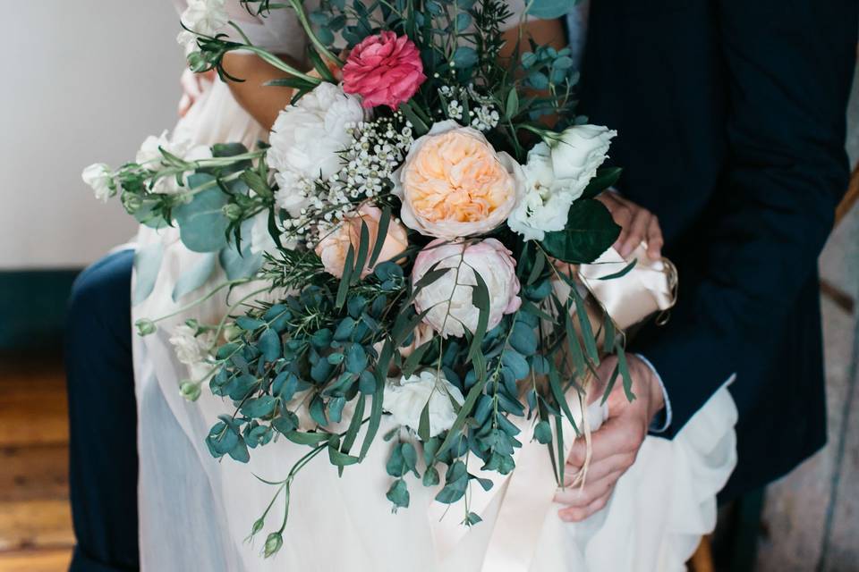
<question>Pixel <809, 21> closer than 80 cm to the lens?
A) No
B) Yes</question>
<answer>A</answer>
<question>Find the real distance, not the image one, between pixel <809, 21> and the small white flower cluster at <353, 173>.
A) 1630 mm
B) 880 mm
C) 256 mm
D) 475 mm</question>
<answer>D</answer>
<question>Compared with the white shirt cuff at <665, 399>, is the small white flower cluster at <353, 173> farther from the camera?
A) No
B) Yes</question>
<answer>A</answer>
